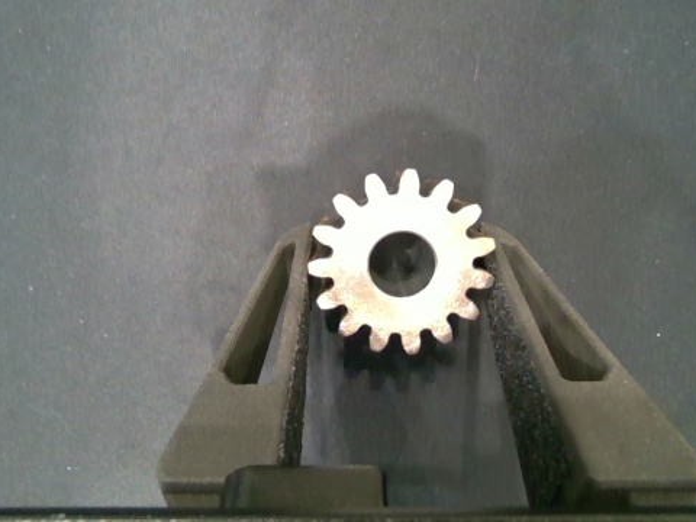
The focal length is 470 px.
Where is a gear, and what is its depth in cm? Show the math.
Pixel: (403, 215)
Edge pixels: (395, 332), (408, 170)
Span in pixels = sqrt((408 - 395)^2 + (332 - 170)^2) = 163 px
Actual span: about 3.6 cm
Distance from the camera = focal length * actual span / span in pixels = 470 * 3.6 / 163 = 10.4 cm
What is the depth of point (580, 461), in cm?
6.5
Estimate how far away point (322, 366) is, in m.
0.134
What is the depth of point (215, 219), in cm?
12.7
